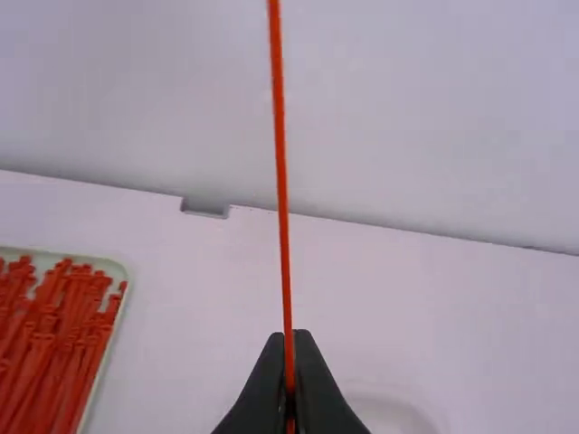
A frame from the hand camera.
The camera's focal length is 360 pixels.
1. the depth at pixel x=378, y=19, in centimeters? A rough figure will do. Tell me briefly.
Relative to the camera, pixel x=378, y=19 sits at a depth of 37 centimeters.
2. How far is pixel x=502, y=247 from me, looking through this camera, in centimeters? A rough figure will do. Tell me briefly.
In this image, the depth of pixel x=502, y=247 is roughly 59 centimeters.
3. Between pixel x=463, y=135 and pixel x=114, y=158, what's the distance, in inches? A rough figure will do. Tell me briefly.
Pixel x=114, y=158 lies at a distance from pixel x=463, y=135 of about 18 inches.
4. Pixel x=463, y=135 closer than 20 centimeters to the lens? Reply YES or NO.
NO.
